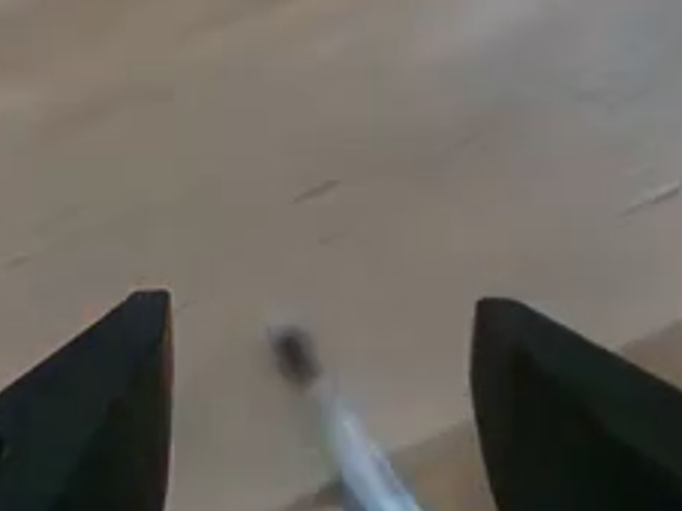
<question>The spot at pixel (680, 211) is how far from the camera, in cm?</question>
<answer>12.6 cm</answer>
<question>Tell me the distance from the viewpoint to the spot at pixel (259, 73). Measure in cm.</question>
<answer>11.3 cm</answer>
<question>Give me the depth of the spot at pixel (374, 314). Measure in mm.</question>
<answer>122 mm</answer>
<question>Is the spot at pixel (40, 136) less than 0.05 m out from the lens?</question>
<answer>no</answer>
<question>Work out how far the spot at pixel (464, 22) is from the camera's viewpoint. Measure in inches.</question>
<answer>4.6 in</answer>
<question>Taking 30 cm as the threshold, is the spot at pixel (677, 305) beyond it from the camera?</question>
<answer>no</answer>
